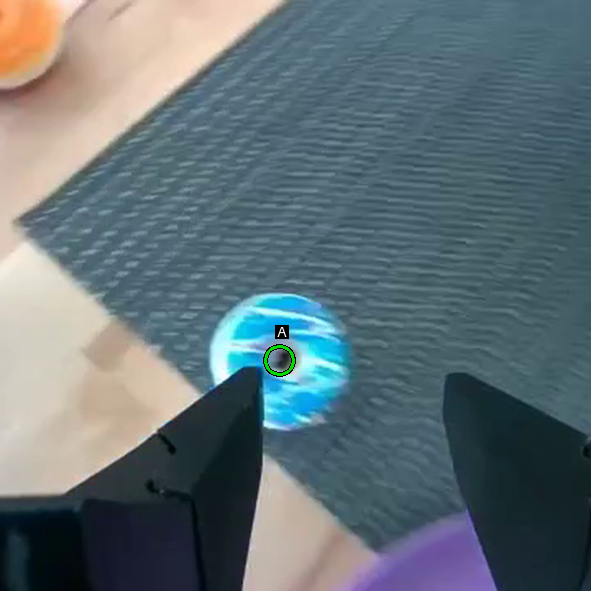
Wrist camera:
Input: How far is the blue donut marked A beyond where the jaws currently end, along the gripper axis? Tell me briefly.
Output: That'd be 3.2 inches.
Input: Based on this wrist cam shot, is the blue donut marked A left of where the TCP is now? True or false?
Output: True
